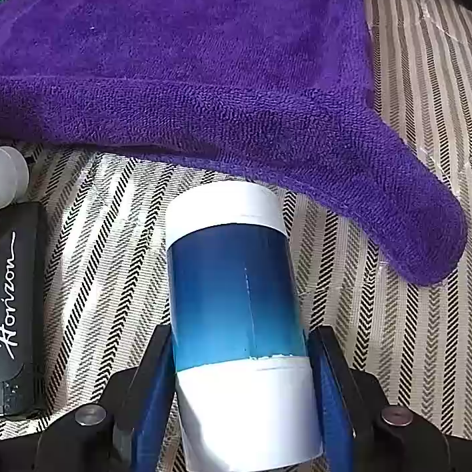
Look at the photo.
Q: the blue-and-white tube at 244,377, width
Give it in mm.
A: 31 millimeters
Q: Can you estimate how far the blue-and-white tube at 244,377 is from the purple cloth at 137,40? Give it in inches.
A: 7.0 inches
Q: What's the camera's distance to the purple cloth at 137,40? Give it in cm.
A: 19.2 centimeters
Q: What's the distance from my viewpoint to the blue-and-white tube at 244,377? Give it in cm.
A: 8.8 centimeters
